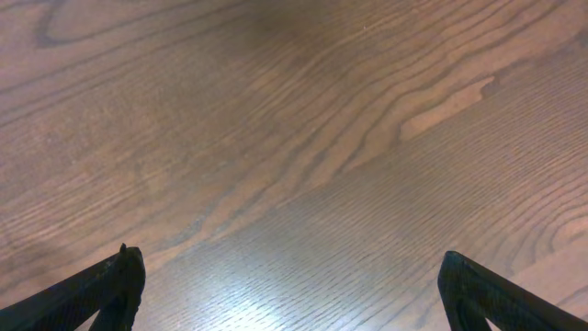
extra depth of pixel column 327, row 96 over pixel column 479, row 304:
23 cm.
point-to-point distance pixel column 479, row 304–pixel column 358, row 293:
25 cm.
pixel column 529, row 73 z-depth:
32 cm.
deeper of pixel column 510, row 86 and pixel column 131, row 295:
Pixel column 510, row 86.
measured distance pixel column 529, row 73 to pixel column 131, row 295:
41 cm.
